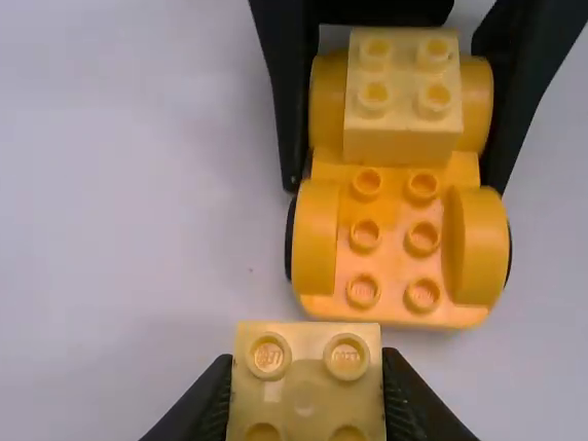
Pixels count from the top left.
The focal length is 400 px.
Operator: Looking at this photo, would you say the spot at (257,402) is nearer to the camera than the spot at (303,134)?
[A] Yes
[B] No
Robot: [A]
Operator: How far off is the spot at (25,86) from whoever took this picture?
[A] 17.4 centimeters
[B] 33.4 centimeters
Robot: [A]
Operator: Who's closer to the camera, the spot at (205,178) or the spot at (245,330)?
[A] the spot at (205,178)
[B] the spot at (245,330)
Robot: [B]
